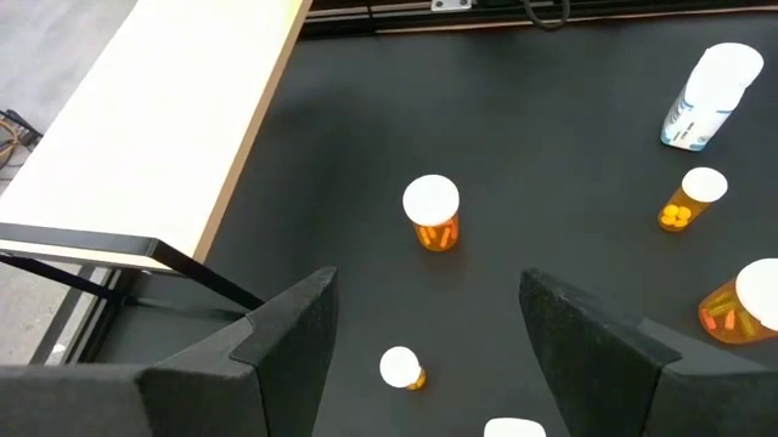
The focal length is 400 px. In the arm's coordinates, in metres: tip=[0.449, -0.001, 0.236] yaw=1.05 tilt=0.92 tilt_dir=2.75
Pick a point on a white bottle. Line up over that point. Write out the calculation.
White bottle: at (727, 68)
Going straight down, the gripper lands at: (458, 404)
Offset right in the picture ≈ 0.231 m
Offset up in the picture ≈ 0.220 m
Picture right, in the arm's axes = (cos(yaw), sin(yaw)) = (cos(1.05), sin(1.05)) = (0.498, 0.867)
Picture up, in the arm's axes = (-sin(yaw), cos(yaw)) = (-0.867, 0.498)
Move = offset right × picture right + offset up × picture up = 0.231 × (0.498, 0.867) + 0.220 × (-0.867, 0.498) = (-0.076, 0.310) m
Goal = tip + move = (0.449, -0.001) + (-0.076, 0.310) = (0.373, 0.309) m
Distance to move = √((-0.076)² + 0.310²) = 0.319 m
Lined up before moving (within 0.02 m)? 0.319 ≥ 0.02, so no
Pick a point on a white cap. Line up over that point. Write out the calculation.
White cap: at (430, 198)
Going straight down, the gripper lands at: (458, 404)
Offset right in the picture ≈ -0.007 m
Offset up in the picture ≈ 0.145 m
Picture right, in the arm's axes = (cos(yaw), sin(yaw)) = (cos(1.05), sin(1.05)) = (0.498, 0.867)
Picture up, in the arm's axes = (-sin(yaw), cos(yaw)) = (-0.867, 0.498)
Move = offset right × picture right + offset up × picture up = -0.007 × (0.498, 0.867) + 0.145 × (-0.867, 0.498) = (-0.129, 0.066) m
Goal = tip + move = (0.449, -0.001) + (-0.129, 0.066) = (0.320, 0.065) m
Distance to move = √((-0.129)² + 0.066²) = 0.145 m
Lined up before moving (within 0.02 m)? 0.145 ≥ 0.02, so no
